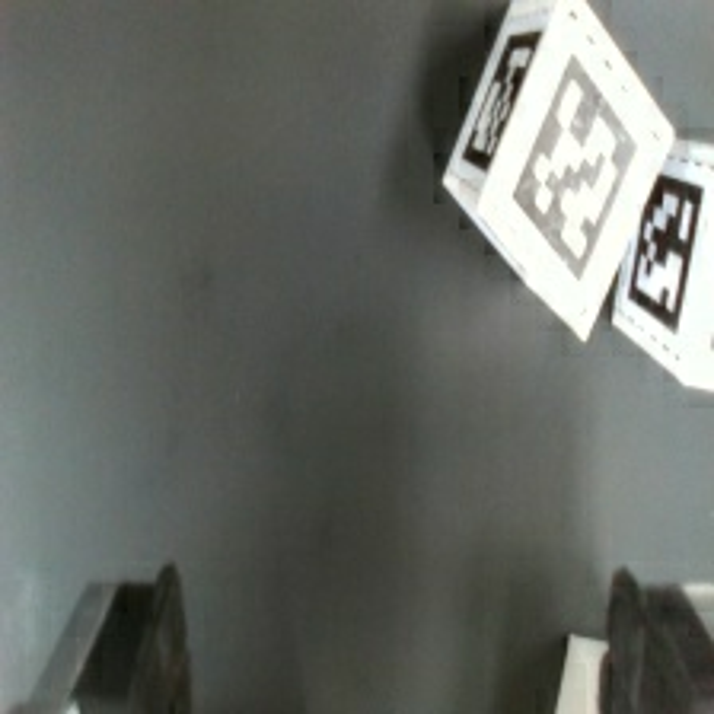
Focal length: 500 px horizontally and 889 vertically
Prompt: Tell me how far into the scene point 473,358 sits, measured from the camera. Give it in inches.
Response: It's 5.8 inches away.

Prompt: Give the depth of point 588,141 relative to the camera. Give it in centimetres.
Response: 10.9 centimetres or so.

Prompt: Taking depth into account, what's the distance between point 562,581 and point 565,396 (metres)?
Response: 0.035 metres

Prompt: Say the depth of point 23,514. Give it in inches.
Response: It's roughly 5.6 inches from the lens.

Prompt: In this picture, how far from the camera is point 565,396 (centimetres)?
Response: 15.1 centimetres from the camera.

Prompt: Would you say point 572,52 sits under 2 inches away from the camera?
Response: no

